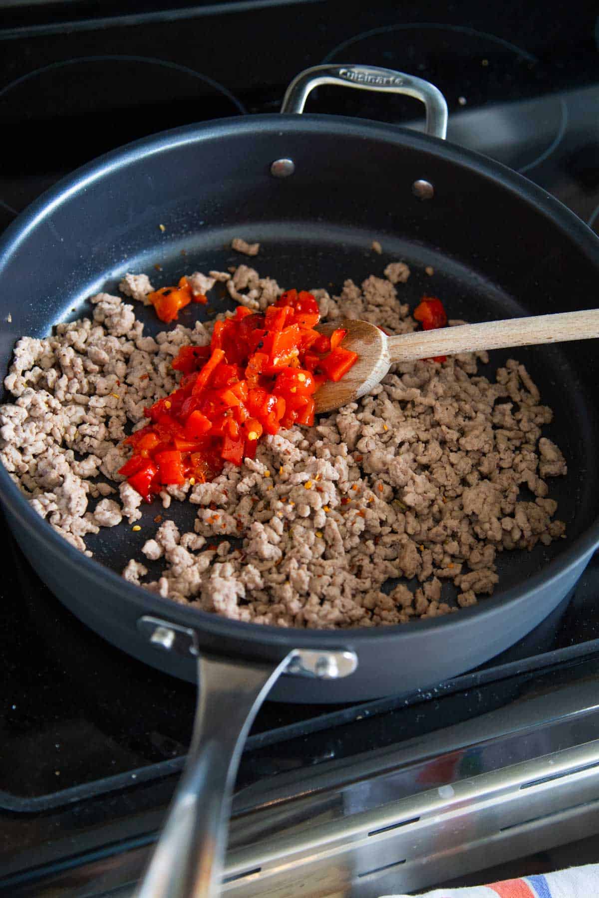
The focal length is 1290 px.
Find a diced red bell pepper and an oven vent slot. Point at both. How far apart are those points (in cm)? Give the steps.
Diced red bell pepper: at (233, 389), depth ~ 67.8 cm
Oven vent slot: at (543, 817), depth ~ 61.8 cm
Difference across the image ~ 25.8 cm
Depth difference = 67.8 - 61.8 = 6.0 cm
Distance = sqrt(difference across the image**2 + depth difference**2) = sqrt(25.8**2 + 6.0**2) = 26.5 cm
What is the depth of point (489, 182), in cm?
72.5
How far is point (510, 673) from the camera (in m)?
0.620
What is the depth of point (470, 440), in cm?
69.0
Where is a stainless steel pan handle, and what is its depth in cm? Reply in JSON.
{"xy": [371, 84], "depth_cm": 72.5}
